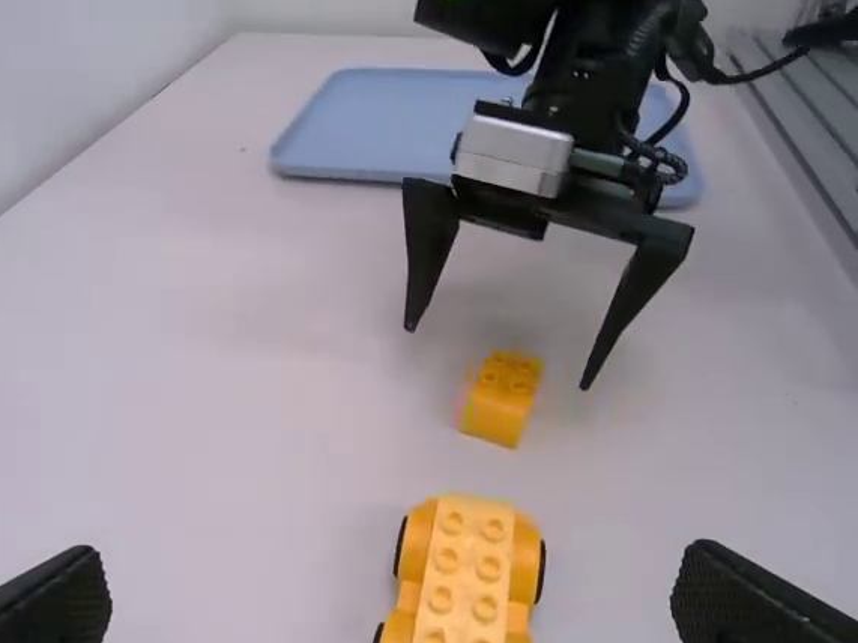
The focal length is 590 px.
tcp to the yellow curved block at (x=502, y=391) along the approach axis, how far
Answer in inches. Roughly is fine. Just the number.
8

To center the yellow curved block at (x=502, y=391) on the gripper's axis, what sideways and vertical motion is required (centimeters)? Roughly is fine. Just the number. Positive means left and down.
-6, 8

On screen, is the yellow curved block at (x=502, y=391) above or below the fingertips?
above

